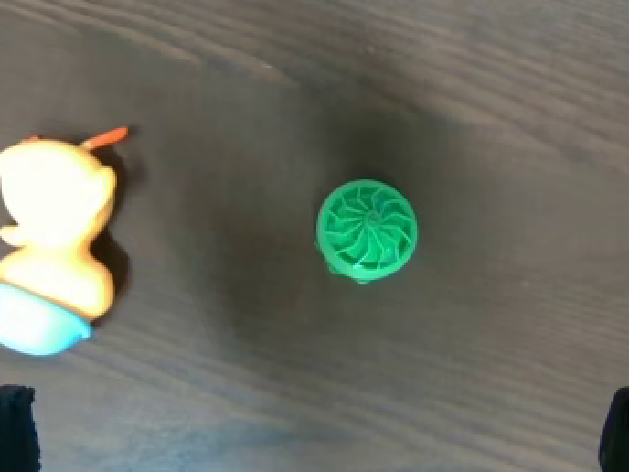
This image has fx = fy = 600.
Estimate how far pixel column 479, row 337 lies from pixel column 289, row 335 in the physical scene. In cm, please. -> Approx. 10.1 centimetres.
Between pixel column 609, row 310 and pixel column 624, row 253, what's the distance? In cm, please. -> Approx. 3.6 centimetres.
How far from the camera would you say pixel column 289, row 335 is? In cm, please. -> Approx. 31.0 centimetres.
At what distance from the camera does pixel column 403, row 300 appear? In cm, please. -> Approx. 32.1 centimetres.
